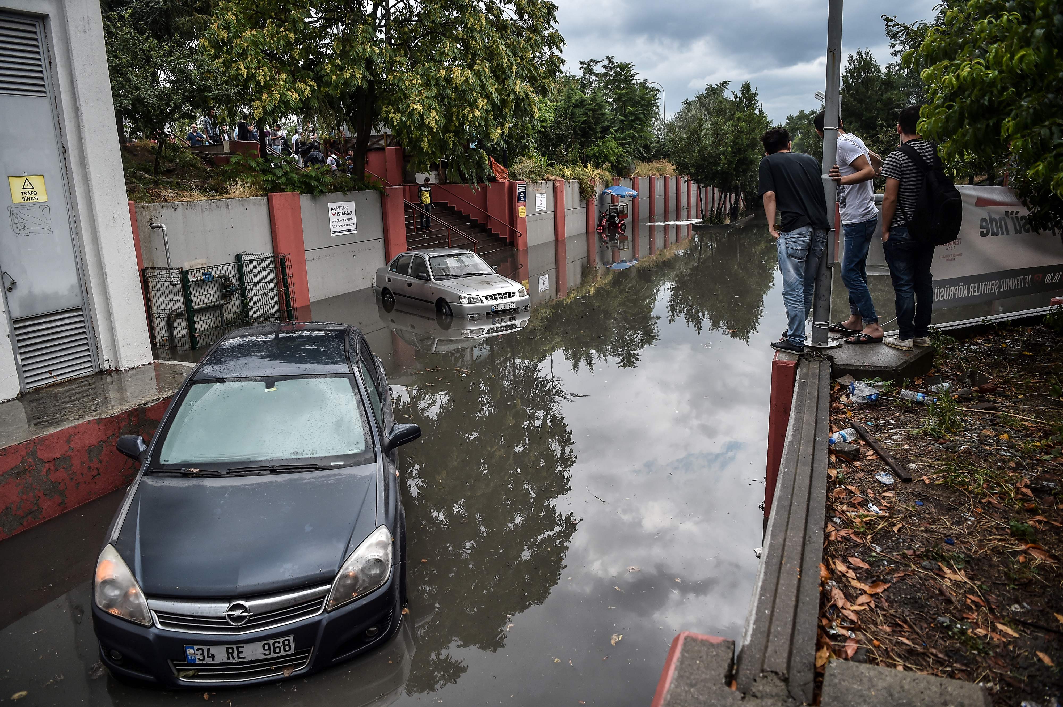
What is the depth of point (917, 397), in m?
5.812
